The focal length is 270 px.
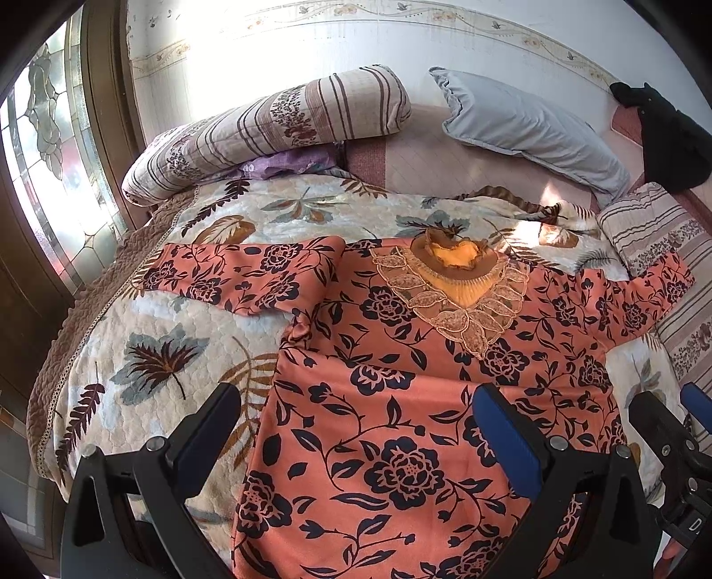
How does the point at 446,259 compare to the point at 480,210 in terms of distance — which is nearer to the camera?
the point at 446,259

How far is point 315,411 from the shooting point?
0.254 meters

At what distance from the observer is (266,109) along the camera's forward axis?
0.408 m

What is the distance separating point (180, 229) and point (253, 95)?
1.855 ft

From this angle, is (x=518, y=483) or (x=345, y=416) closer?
(x=518, y=483)

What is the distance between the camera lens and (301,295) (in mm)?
309

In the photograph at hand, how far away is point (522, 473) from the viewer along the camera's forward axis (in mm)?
62

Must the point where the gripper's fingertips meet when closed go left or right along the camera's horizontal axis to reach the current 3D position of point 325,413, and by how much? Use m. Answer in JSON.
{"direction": "left", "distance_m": 0.028}

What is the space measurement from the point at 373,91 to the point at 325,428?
0.526 metres

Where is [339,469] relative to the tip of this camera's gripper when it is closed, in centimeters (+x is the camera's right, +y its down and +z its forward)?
(-1.4, 11.7, 9.0)

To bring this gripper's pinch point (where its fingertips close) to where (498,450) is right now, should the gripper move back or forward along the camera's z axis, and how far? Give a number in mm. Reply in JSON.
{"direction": "back", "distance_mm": 50}

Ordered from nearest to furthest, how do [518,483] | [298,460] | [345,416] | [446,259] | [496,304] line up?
[518,483] → [298,460] → [345,416] → [496,304] → [446,259]

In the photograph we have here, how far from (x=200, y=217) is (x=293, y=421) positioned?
20.03 inches

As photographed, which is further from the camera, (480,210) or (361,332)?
(480,210)

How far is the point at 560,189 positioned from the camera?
537 millimetres

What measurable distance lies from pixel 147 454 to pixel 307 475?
0.645 feet

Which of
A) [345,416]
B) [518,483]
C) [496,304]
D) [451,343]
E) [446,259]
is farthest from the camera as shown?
[446,259]

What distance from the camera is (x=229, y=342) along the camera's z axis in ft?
1.054

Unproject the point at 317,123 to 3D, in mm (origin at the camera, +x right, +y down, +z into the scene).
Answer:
(-73, -352, 440)

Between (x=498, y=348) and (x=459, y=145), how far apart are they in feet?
1.610

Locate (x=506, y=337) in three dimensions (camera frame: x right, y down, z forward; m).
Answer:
(0.208, 0.044, 0.335)

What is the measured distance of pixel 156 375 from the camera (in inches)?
10.74

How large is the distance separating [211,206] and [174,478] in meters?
0.628

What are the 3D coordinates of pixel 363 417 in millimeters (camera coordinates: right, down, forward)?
(8, 109, 252)

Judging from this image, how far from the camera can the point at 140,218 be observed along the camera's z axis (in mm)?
809

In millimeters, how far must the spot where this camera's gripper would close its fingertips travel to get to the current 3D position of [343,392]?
155

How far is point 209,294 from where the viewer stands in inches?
14.23
